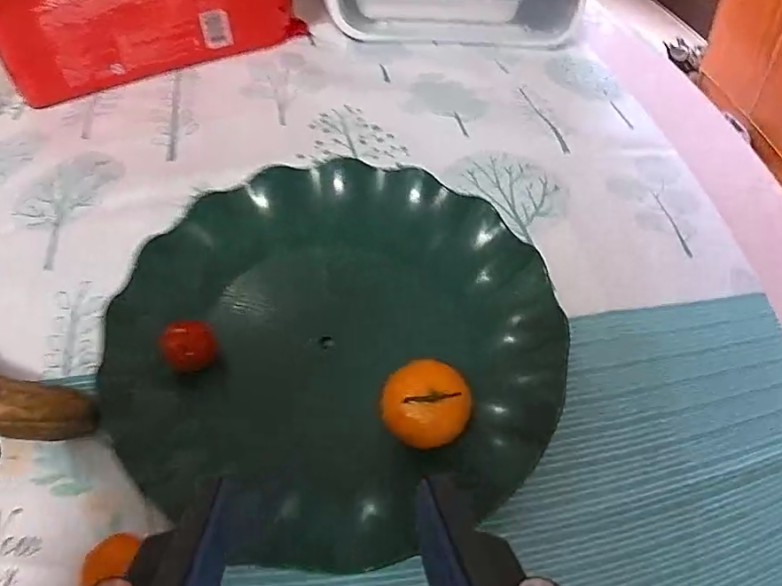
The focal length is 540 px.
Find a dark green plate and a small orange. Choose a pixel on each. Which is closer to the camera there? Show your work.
Dark green plate: at (343, 271), depth ≈ 30.4 cm
Small orange: at (426, 403), depth ≈ 22.8 cm
Comparison: 22.8 < 30.4
Closer to the camera: small orange
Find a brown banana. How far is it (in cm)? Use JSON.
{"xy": [37, 411], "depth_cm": 25.1}
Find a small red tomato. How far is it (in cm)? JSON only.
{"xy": [185, 343], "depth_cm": 26.7}
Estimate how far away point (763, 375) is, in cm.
25.4
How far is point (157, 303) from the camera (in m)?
0.292
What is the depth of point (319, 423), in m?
0.259
